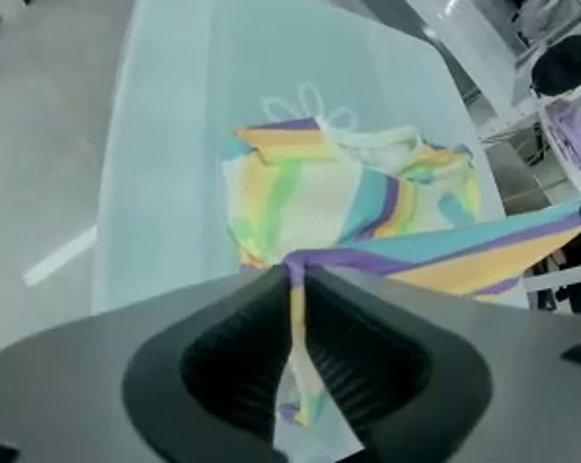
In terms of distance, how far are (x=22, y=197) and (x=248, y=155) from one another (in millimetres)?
839

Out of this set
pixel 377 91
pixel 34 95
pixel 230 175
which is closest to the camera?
pixel 230 175

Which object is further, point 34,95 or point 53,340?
point 34,95

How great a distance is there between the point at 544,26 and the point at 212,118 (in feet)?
13.792

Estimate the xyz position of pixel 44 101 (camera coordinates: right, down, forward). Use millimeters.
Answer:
(-804, -354, 722)

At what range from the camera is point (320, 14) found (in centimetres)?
39.4

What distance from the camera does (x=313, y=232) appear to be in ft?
0.921

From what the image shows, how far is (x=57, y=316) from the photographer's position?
720 millimetres

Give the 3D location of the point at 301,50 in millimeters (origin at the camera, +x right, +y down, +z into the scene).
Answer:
(16, -252, 359)

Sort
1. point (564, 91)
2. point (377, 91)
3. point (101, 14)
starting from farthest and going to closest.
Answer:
point (101, 14)
point (564, 91)
point (377, 91)

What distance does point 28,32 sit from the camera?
2.242ft

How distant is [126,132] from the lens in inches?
9.53

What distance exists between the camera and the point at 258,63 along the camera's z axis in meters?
0.321

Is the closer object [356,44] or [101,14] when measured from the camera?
[356,44]

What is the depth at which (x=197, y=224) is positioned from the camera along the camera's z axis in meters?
0.262

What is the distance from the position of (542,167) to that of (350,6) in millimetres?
1461

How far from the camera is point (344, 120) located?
0.368 metres

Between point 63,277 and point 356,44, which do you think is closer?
point 356,44

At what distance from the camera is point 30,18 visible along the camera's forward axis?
683mm

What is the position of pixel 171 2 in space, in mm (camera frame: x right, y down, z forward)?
(-155, -274, 276)

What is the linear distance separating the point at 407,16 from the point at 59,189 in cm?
178.4

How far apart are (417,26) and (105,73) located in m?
1.566

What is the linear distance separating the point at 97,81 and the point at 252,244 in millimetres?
958
